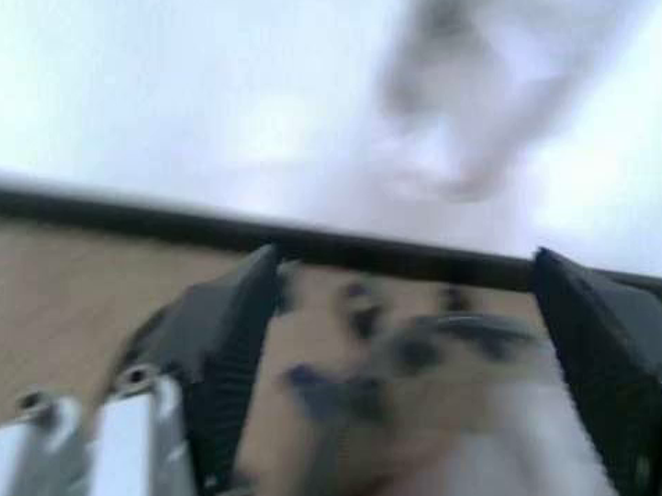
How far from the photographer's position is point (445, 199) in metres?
0.56

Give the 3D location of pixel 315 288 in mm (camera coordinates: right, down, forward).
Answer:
(-19, 40, 600)

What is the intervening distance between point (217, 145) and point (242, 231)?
100mm

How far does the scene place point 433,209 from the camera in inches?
22.53

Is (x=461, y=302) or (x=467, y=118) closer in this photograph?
(x=467, y=118)

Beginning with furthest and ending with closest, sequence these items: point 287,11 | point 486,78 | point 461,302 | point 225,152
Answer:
point 461,302 > point 225,152 > point 287,11 > point 486,78

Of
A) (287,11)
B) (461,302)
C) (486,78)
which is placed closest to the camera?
(486,78)

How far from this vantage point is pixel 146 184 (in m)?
0.52

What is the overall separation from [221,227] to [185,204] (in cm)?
4.6

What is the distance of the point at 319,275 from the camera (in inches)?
24.05

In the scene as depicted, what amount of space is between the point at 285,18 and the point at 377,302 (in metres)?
0.30

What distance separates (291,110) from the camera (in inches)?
18.75

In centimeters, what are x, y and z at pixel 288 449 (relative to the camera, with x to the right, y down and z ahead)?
(-4.5, 16.6, 49.4)

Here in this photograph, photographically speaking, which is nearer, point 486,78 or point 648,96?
point 486,78

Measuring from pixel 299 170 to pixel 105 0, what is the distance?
21.6 centimetres

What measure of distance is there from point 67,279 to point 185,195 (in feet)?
0.52

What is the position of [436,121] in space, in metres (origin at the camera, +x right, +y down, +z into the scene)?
(0.093, -0.083, 0.393)

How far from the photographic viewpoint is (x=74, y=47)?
0.43m

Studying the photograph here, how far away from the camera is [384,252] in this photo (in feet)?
1.99

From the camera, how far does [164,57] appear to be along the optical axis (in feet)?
1.43

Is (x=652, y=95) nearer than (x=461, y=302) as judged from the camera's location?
Yes

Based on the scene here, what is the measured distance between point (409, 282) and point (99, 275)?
392 millimetres

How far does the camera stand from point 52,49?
0.43m
